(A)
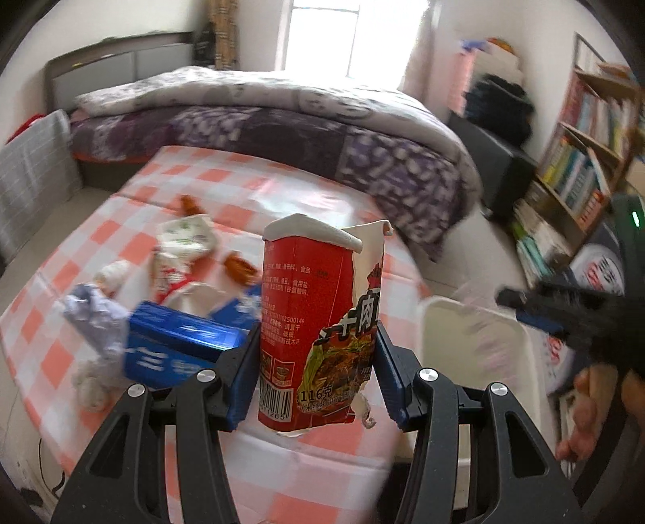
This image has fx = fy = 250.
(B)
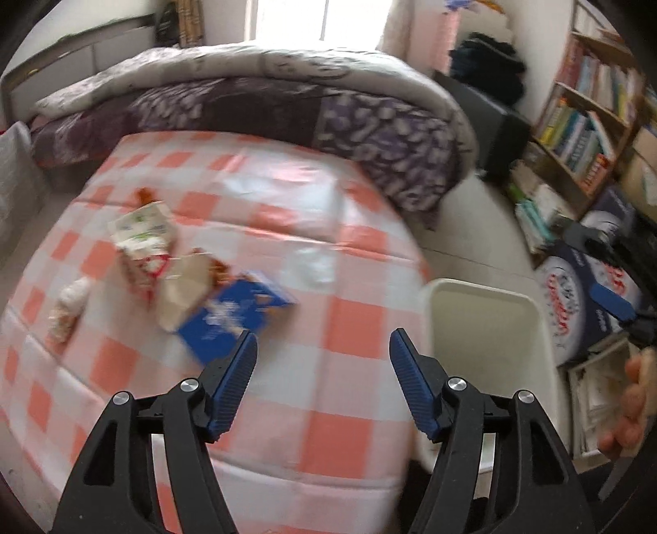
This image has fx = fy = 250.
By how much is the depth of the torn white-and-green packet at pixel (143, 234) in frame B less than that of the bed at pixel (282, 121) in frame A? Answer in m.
0.277 meters

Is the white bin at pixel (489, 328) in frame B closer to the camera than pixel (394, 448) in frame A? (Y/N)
N

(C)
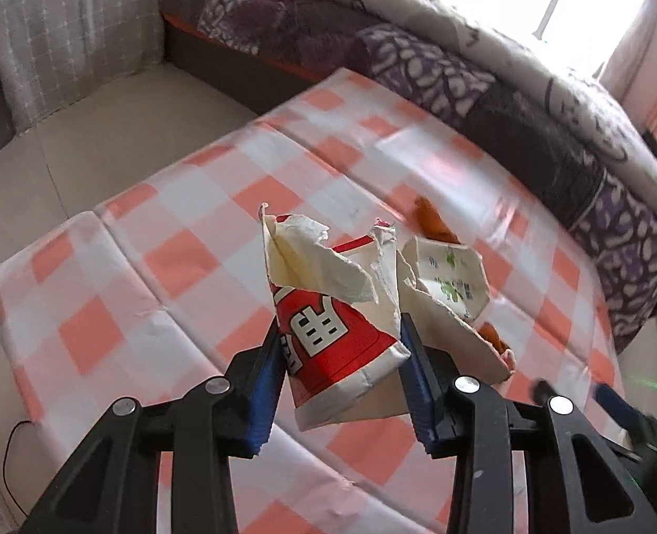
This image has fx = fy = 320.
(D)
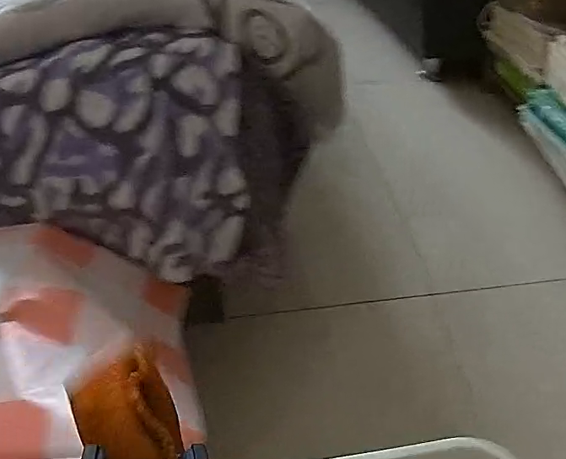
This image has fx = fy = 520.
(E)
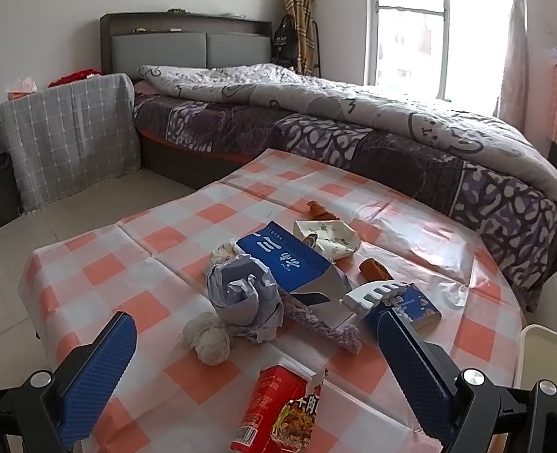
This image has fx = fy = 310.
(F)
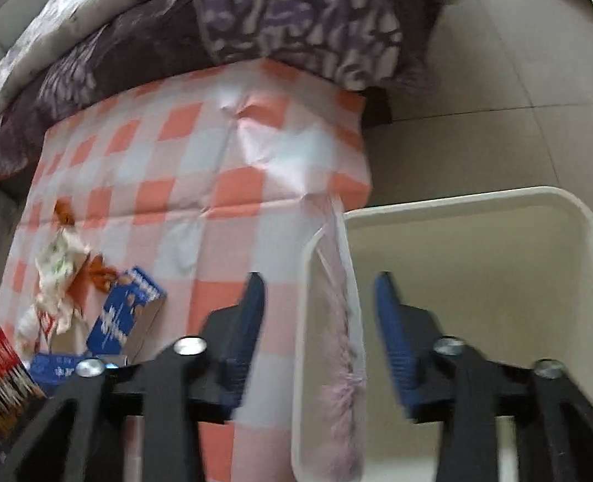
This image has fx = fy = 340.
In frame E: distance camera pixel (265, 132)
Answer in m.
Approximately 1.014 meters

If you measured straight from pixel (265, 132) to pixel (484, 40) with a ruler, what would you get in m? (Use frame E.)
Approximately 2.378 meters

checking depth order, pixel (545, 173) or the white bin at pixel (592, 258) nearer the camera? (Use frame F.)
The white bin at pixel (592, 258)

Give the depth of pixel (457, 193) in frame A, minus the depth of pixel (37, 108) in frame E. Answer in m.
-0.435 meters

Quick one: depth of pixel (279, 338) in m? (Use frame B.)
Approximately 0.223 meters

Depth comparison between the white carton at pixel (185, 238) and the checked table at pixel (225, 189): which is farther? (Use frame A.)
The checked table

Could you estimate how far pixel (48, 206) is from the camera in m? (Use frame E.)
Approximately 1.180 meters

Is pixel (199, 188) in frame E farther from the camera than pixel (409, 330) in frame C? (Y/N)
Y

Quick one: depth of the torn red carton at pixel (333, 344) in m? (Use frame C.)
Approximately 0.093 meters

